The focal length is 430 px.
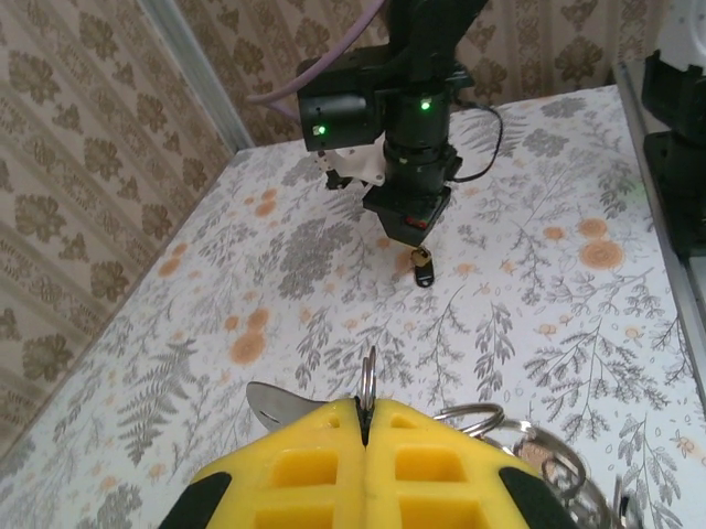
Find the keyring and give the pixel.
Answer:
[370,378]

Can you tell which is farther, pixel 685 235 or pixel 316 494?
pixel 685 235

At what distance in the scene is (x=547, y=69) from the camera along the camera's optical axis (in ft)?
2.278

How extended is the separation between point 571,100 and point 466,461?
70.5 centimetres

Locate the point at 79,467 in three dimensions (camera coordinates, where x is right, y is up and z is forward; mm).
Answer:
(-305, -223, 468)

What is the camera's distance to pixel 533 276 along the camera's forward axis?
44.5cm

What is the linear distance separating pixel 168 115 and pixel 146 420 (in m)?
0.574

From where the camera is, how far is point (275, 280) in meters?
0.580

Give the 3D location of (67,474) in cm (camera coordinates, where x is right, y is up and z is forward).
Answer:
(-31.7, -23.0, 46.7)

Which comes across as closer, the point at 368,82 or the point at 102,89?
the point at 368,82

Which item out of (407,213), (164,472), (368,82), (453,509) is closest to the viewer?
(453,509)

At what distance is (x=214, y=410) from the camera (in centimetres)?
46.2

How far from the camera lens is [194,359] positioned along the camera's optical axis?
0.526 metres

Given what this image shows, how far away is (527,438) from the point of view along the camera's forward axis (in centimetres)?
33.2

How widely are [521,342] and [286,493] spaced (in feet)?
1.237

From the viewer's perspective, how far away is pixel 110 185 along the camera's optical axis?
69.5 cm

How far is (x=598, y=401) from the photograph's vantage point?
34.0cm

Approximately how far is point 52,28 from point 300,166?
0.413 metres
